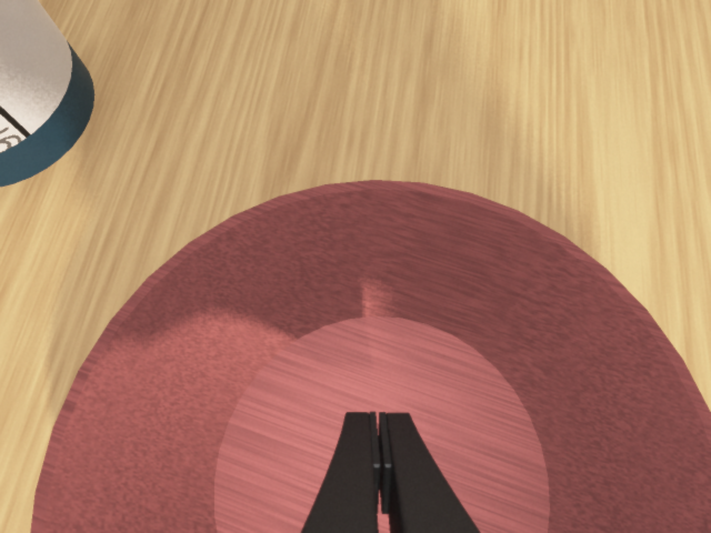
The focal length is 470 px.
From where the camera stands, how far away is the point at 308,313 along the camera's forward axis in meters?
0.140

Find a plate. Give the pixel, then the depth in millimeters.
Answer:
(377, 331), 141 millimeters

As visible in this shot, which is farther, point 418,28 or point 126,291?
point 418,28

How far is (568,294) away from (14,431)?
16.0 centimetres

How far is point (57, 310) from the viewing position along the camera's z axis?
0.486 feet

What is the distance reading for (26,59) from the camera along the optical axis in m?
0.141

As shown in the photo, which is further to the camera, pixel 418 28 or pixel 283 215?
pixel 418 28

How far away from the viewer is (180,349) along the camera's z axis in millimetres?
128

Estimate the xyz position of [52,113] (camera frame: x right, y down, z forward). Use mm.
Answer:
(-100, -50, 156)

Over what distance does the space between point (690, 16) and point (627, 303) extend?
0.143 metres

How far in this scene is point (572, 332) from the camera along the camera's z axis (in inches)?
5.07

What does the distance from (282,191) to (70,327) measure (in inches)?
3.10

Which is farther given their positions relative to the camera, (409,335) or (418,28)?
(418,28)

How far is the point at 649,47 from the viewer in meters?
0.183

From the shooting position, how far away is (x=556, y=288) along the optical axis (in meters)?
0.130

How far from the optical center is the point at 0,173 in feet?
0.517

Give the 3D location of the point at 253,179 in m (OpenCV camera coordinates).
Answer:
(-0.035, -0.030, 0.164)

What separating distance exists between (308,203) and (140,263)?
0.203ft
